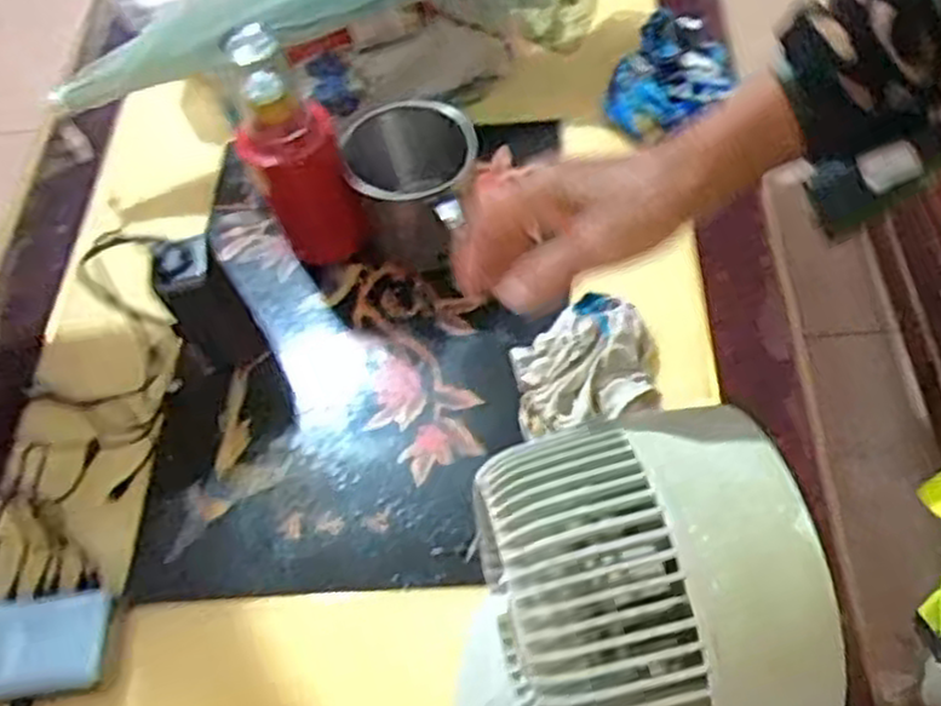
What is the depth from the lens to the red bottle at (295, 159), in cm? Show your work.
Opposite edges: (228, 37), (357, 253)
Real size parallel to the image plane ≈ 23.3 cm
Size in the image = √((357 - 228)² + (253 - 37)²) = 252 px
Focal length ≈ 860 px
Distance from the camera = focal length · real size / size in the image = 860 · 23.3 / 252 = 79.5 cm
